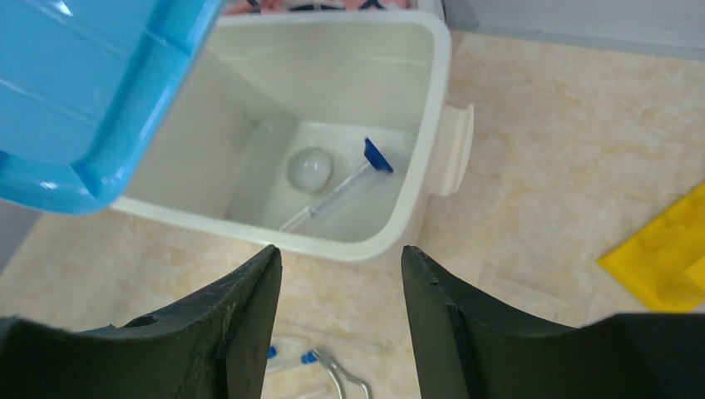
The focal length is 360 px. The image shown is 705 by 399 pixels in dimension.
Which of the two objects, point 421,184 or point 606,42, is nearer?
point 421,184

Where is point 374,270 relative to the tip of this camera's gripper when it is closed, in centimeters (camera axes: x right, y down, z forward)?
(3.0, 6.1, 27.7)

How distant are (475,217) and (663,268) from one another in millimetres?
178

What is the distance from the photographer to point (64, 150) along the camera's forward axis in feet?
0.59

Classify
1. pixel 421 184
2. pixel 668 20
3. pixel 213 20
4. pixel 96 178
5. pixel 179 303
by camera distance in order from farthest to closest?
1. pixel 668 20
2. pixel 421 184
3. pixel 96 178
4. pixel 213 20
5. pixel 179 303

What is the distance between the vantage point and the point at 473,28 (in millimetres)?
520

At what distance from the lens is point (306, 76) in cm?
43.6

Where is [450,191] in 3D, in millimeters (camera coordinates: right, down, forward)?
(78, -8, 288)

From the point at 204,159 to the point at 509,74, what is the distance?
42.1 cm

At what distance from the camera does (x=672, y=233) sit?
1.129 ft

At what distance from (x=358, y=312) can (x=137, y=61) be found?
0.33 metres

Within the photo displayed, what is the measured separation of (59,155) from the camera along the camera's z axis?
18.1 centimetres

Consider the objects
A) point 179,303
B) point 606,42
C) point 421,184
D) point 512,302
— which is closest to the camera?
point 179,303

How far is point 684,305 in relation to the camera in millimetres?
319

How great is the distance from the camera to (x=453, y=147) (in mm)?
305

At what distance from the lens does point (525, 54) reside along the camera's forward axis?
0.47 m

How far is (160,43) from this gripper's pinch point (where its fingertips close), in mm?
129

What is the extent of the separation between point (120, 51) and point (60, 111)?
0.04 meters

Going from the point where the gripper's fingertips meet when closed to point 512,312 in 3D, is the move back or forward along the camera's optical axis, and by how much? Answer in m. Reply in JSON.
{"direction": "back", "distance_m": 0.070}

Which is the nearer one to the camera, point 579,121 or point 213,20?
point 213,20

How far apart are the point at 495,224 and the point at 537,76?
20.8 centimetres

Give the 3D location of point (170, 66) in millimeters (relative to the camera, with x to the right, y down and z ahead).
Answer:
(-87, -65, 170)

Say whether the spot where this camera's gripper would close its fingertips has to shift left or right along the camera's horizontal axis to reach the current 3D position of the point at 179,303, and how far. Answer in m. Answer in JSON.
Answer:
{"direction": "left", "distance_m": 0.037}

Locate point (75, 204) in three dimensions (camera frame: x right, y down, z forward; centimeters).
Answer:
(-15.0, 0.2, 19.2)

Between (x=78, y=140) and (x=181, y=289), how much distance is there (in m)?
0.36

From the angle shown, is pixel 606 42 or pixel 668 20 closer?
pixel 668 20

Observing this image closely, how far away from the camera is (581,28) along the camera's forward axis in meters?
0.46
